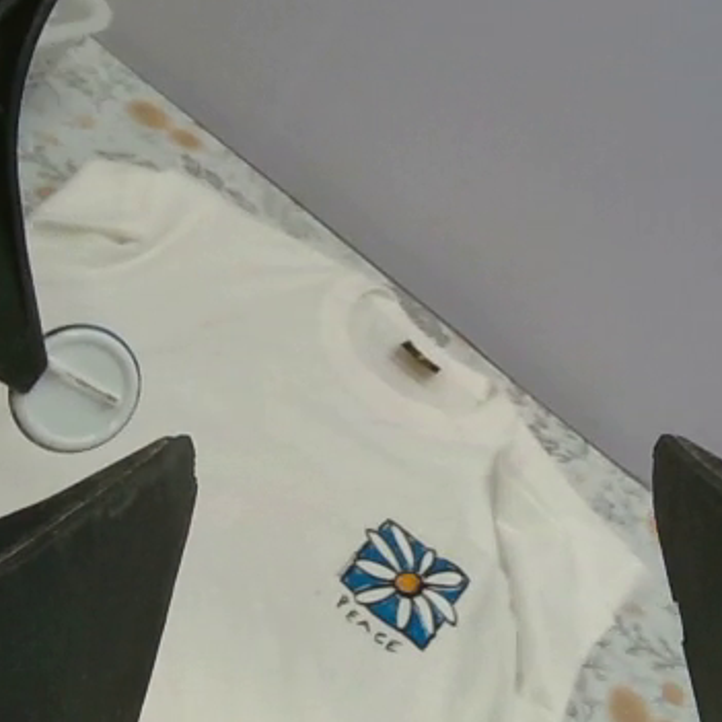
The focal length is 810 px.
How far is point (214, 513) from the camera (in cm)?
51.0
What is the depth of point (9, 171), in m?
0.233
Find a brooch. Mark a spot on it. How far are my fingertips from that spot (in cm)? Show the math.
Where the fingertips would meet: pixel (421, 456), depth ≈ 14.9 cm
Brooch: pixel (75, 389), depth ≈ 26.4 cm
Forward = object depth - fingertip depth = 26.4 - 14.9 = 11.5 cm
Right of the fingertips ≈ -11.5 cm
Down from the fingertips ≈ -0.7 cm
Straight-line distance = √(forward² + right² + down²) = √(11.5² + (-11.5)² + (-0.7)²) = 16.3 cm
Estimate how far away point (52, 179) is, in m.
0.622
